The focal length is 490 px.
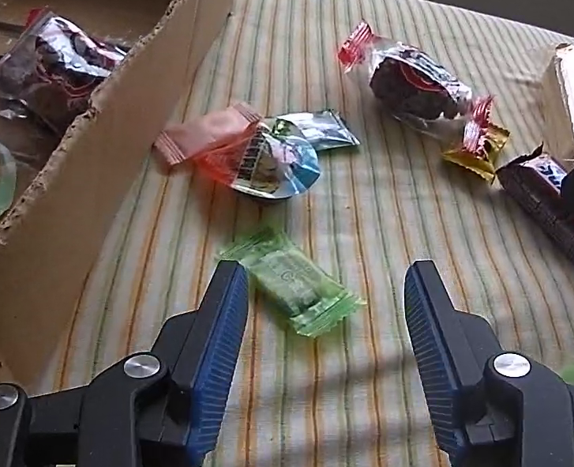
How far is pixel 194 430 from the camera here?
77mm

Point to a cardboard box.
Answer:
(147,98)

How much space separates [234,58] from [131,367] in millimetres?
172

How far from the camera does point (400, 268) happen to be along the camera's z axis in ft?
0.531

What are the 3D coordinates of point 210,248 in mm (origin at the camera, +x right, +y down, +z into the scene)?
(-24, 5, 153)

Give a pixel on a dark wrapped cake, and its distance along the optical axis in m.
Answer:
(60, 70), 0.141 m

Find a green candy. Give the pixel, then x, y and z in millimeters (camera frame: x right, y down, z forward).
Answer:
(301, 284), at (4, 15, 146)

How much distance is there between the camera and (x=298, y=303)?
0.142m

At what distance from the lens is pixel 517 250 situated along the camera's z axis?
0.176 m

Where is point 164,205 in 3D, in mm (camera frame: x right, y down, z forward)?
(-41, -8, 160)

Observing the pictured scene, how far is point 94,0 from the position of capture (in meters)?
0.224

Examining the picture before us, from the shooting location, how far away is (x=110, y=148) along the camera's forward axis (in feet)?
0.395

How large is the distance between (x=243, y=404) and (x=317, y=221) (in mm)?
71

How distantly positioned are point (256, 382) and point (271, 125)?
0.092m

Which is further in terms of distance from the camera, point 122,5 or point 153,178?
point 122,5

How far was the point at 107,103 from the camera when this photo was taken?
0.105 meters

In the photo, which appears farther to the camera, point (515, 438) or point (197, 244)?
point (197, 244)

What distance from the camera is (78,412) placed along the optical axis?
7.8 centimetres
